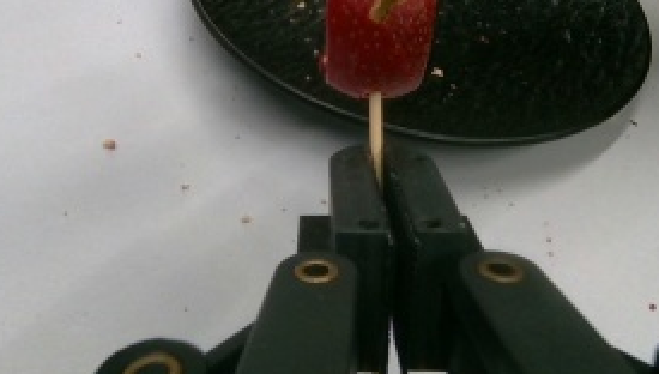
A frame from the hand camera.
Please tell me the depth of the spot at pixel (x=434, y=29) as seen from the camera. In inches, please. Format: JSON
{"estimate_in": 9.0}
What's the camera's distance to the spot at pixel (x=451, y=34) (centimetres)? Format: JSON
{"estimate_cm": 22.8}
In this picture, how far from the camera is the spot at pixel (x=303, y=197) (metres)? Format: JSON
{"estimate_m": 0.178}
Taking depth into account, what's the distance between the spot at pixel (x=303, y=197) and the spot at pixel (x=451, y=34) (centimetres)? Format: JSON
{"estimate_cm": 10.8}
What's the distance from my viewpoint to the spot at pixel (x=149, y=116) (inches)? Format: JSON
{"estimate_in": 7.5}
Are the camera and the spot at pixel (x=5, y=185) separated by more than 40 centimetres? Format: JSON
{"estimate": false}
